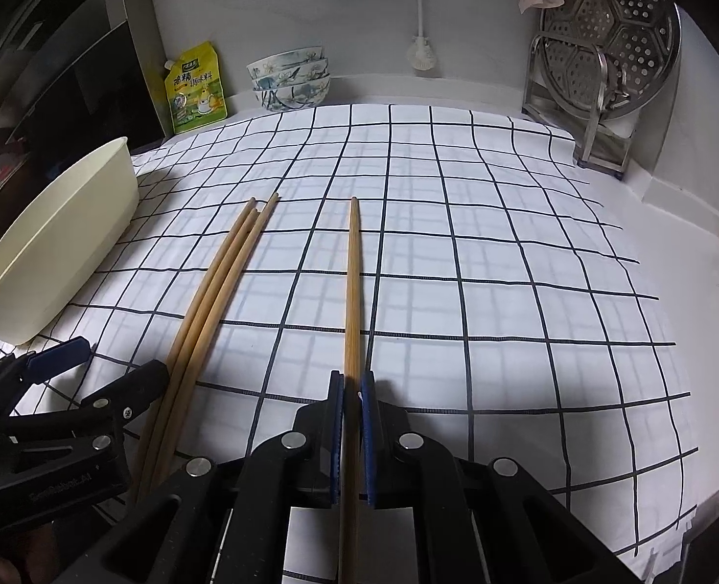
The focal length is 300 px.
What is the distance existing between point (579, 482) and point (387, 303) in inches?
5.32

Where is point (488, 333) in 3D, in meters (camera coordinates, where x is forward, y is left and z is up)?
(0.142, -0.066, -0.020)

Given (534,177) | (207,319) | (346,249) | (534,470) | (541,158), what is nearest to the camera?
(534,470)

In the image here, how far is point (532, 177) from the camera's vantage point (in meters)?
0.242

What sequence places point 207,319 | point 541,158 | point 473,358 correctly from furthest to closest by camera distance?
point 541,158
point 207,319
point 473,358

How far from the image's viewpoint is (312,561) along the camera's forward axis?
0.260 ft

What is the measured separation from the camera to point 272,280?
17.5 cm

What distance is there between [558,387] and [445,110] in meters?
0.310

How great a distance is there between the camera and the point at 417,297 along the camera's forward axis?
160 mm

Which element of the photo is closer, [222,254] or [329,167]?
[222,254]

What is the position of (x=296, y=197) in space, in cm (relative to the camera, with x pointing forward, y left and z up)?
(23.2, 5.0, 7.7)

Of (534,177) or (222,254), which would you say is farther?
(534,177)

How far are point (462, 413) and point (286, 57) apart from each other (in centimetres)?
43.0

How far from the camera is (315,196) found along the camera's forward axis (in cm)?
23.1

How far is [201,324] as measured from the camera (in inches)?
6.08

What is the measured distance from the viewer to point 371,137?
305mm

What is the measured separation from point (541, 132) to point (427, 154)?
14.9 centimetres

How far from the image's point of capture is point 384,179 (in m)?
0.242

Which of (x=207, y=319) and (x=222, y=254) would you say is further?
(x=222, y=254)

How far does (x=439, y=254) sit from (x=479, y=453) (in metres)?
0.118

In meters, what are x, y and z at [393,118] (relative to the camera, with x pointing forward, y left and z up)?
(0.307, -0.041, 0.202)

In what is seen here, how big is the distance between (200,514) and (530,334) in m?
0.158

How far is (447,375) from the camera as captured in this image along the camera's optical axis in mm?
130
